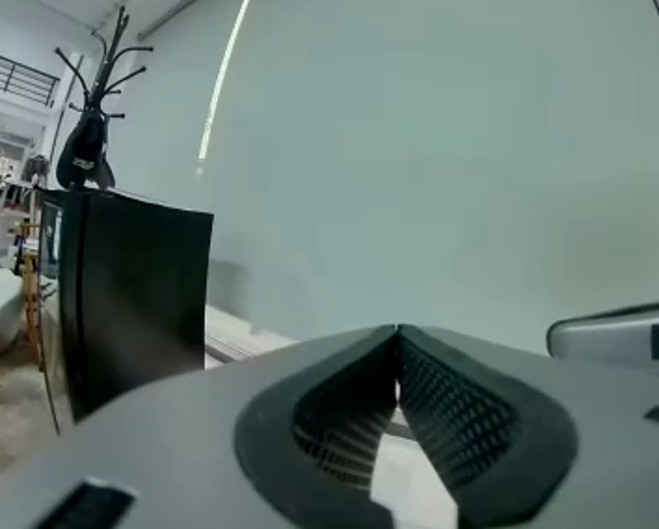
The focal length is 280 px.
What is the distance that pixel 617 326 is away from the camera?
98 mm

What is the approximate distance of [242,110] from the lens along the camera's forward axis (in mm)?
1074

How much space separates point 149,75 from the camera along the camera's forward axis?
1716mm

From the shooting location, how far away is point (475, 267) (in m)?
0.63

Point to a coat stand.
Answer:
(103,79)

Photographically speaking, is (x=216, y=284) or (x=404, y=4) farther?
(x=216, y=284)

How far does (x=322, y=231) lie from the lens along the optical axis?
870 millimetres

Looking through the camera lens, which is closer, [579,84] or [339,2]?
[579,84]

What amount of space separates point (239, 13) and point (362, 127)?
115.1cm

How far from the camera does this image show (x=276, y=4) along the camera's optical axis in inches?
38.90

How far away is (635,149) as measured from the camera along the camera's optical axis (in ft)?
1.23

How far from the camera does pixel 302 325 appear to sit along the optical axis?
0.94m

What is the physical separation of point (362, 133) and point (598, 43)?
2.463 ft

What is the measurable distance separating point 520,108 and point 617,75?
0.30m

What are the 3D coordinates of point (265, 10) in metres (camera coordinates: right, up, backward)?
(-0.389, 1.185, -1.027)

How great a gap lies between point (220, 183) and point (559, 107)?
123.2cm

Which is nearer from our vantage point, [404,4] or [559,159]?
[559,159]

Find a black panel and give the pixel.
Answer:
(134,293)

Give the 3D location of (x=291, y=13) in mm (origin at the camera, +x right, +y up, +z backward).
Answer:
(-231, 1059, -934)
